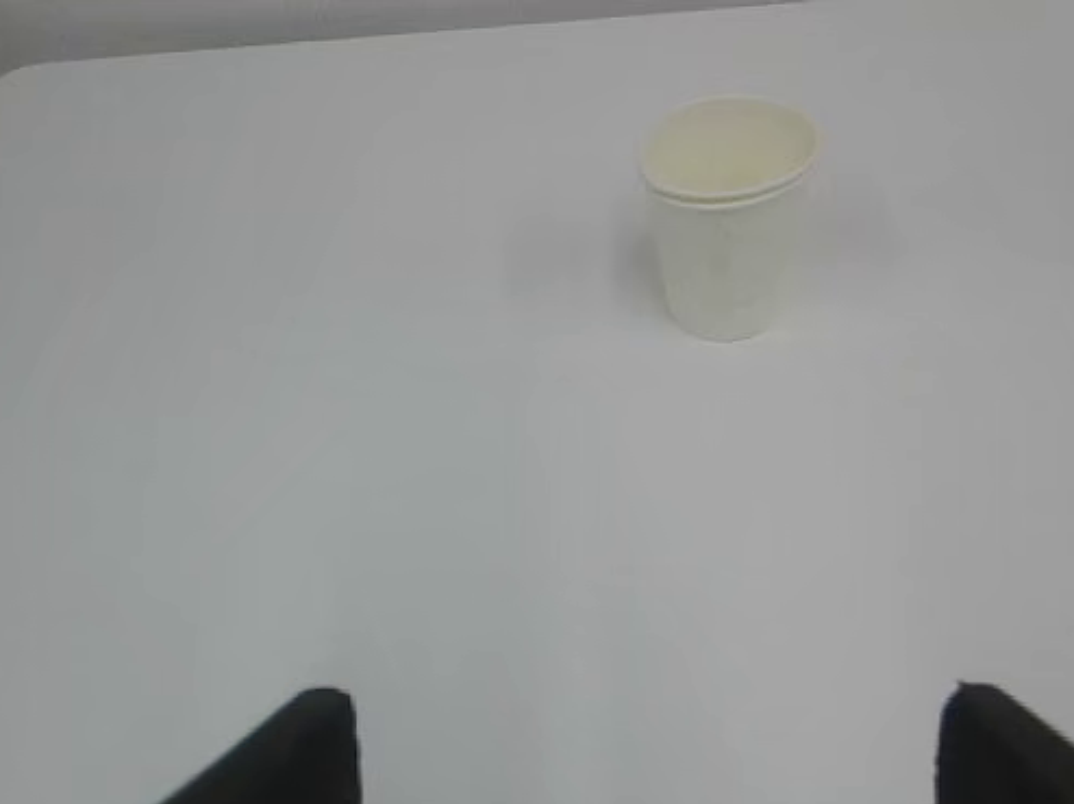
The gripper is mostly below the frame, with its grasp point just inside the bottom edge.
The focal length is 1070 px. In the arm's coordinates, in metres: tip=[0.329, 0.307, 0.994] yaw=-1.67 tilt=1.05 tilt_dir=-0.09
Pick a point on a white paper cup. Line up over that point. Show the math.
White paper cup: pixel (727, 161)
Spot straight below the gripper: below the image
Error right in the image ≈ 0.035 m
Error up in the image ≈ 0.363 m
Image right, in the arm's axes = (cos(yaw), sin(yaw)) = (cos(-1.67), sin(-1.67)) = (-0.099, -0.995)
Image up, in the arm's axes = (-sin(yaw), cos(yaw)) = (0.995, -0.099)
Move = error right · image right + error up · image up = 0.035 · (-0.099, -0.995) + 0.363 · (0.995, -0.099) = (0.358, -0.071) m
Goal = tip + move = (0.329, 0.307) + (0.358, -0.071) = (0.687, 0.236) m
Distance to move = √(0.358² + (-0.071)²) = 0.365 m
Lined up to begin with (within 0.02 m)? 0.365 ≥ 0.02, so no
